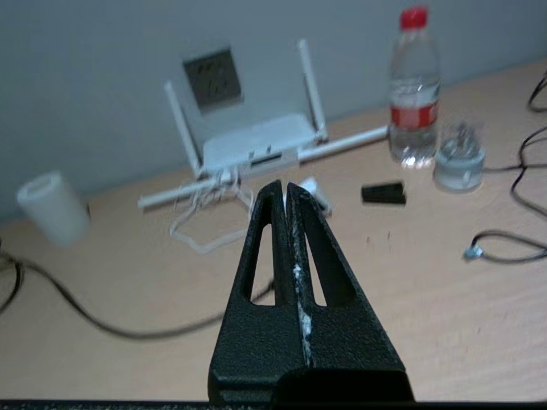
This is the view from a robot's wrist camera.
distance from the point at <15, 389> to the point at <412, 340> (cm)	46.9
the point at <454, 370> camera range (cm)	34.6
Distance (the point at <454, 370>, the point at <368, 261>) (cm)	15.7
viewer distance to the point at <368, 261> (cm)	47.1
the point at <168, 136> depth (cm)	76.3
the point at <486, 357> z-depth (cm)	34.9
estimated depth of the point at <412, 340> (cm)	37.8
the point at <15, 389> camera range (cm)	43.0
